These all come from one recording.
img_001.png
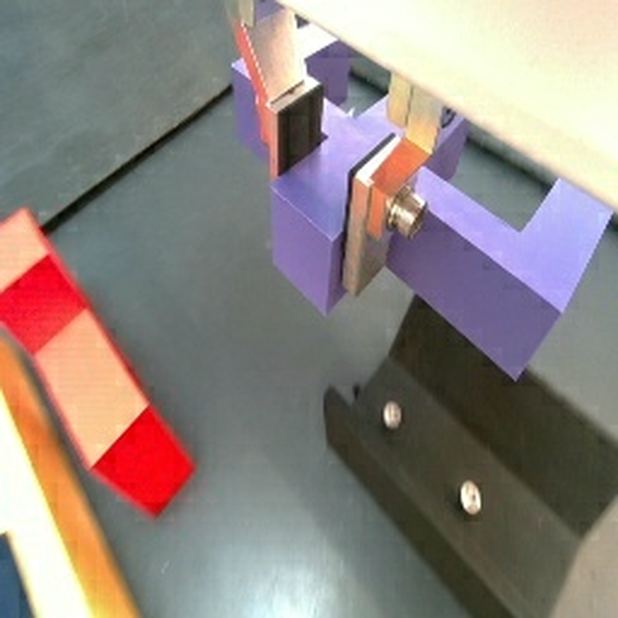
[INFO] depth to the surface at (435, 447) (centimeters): 21
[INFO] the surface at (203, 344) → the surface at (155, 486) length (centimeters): 8
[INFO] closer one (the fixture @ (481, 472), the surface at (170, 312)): fixture @ (481, 472)
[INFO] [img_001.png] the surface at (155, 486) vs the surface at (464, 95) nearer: surface at (464, 95)
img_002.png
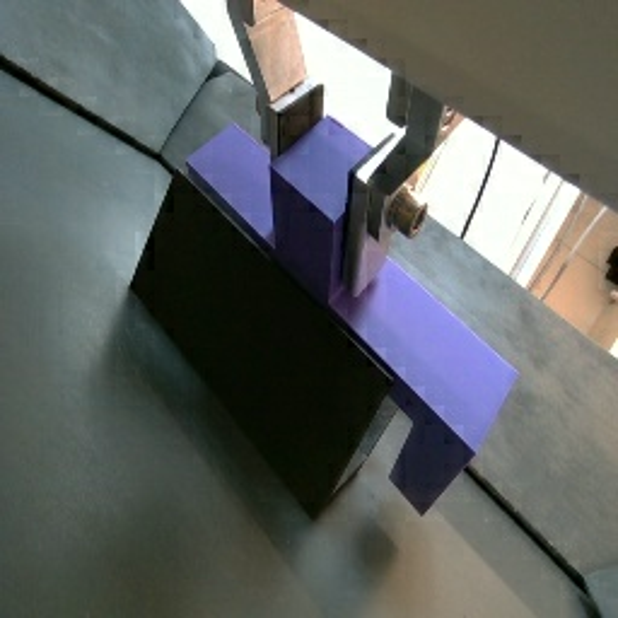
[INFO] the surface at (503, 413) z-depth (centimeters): 35
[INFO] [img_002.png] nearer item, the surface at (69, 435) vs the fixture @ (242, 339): surface at (69, 435)
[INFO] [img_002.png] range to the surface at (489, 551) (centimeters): 22
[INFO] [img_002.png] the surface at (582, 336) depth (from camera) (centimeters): 40
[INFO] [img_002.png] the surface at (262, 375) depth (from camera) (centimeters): 15
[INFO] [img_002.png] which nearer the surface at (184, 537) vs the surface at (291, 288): surface at (184, 537)
